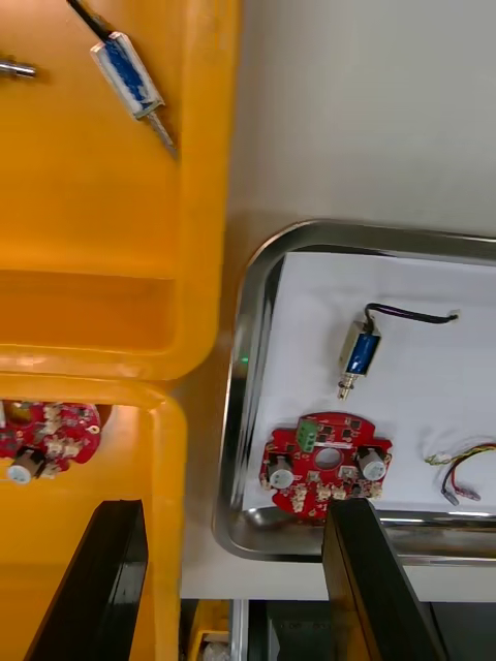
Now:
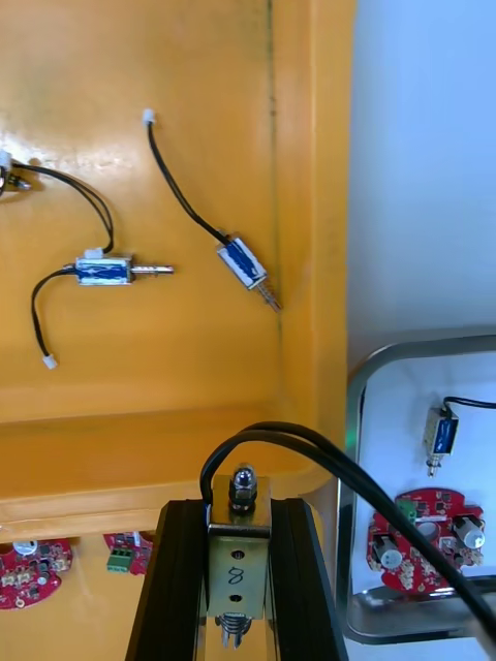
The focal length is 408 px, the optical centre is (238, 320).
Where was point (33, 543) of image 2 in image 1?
out of view
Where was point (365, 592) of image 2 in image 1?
[254, 510]
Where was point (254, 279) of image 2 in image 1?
[143, 104]
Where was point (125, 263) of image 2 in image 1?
out of view
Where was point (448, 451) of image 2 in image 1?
[364, 372]
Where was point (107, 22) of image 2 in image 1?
out of view
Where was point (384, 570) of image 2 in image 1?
[276, 491]
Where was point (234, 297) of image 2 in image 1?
[122, 134]
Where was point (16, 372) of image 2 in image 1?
out of view
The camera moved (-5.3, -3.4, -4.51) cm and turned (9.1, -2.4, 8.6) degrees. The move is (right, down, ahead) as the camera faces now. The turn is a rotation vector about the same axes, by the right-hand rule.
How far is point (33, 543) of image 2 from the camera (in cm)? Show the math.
Match in image 1: out of view, so can't triangulate
Depth by eye ≈ 27.6 cm
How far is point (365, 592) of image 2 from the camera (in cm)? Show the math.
Match in image 1: (254, 510)
Lens distortion: small
Corrected for the turn = (254, 510) rotated by (-9.1, 2.4, -8.6) degrees = (310, 590)
Parallax in x = 310 − 365 = -55 px
Pixels from centre = 310 − 238 = 72 px
Depth = (focal length × move right − pixels from centre × move ahead) / parallax = (408 × (-5.3) − 72 × (-4.51)) / (-55) = (-2162.4 − (-324.72)) / (-55) = -1837.68 / (-55) = 33.4 cm
